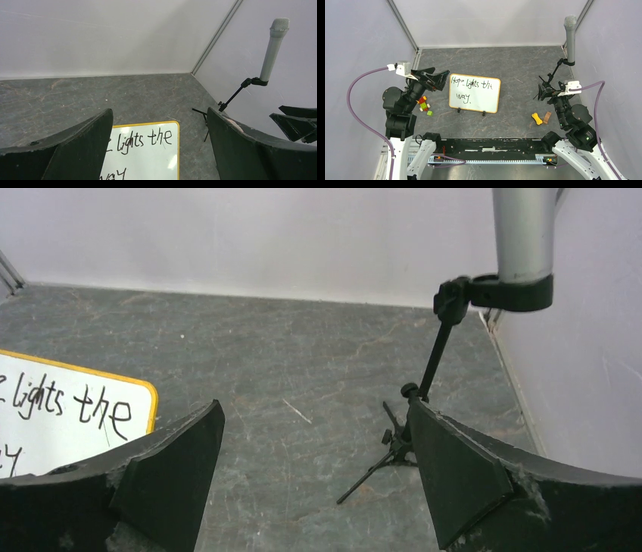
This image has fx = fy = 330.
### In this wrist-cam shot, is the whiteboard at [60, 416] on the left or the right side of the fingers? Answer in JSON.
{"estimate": "left"}

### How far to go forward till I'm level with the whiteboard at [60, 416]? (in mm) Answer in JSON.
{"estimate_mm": 124}

